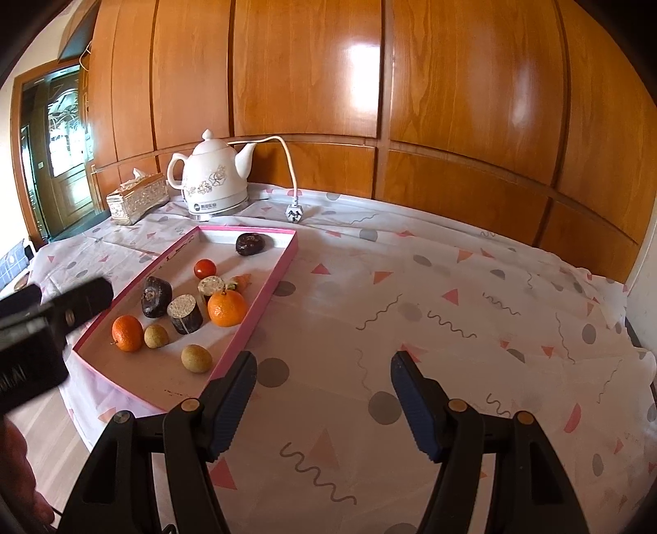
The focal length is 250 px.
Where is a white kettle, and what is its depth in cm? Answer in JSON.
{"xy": [215, 173], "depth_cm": 44.2}
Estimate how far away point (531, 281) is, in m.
0.32
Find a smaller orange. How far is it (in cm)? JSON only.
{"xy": [126, 329], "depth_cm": 19.3}
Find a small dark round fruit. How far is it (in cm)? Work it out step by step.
Pixel: (249, 243)
Edges: (235, 244), (265, 244)
Span in the image = 265 − 235 = 30 px
Actual span ≈ 4.4 cm
Distance from the camera = focal length × actual span / span in the image = 250 × 4.4 / 30 = 36.7 cm
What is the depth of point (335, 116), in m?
0.43
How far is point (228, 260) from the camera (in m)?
0.35
